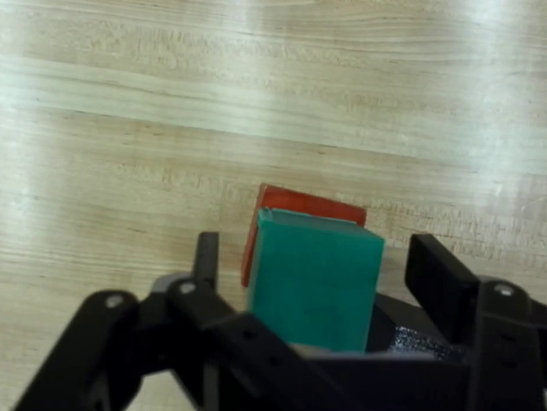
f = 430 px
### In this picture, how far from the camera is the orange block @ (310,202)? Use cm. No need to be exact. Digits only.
20

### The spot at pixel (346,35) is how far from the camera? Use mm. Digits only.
248

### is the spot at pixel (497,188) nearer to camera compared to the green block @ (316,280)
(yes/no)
no

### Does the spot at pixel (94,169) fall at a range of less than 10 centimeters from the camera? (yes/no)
no

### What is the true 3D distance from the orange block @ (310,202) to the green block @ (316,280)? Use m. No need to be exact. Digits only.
0.05

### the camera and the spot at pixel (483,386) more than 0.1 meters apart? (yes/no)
no

